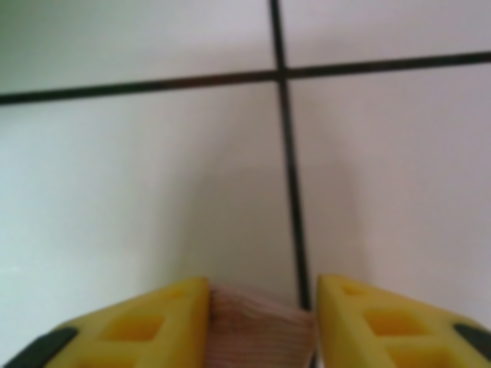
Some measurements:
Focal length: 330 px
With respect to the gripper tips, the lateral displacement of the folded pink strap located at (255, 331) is 2 millimeters to the left.
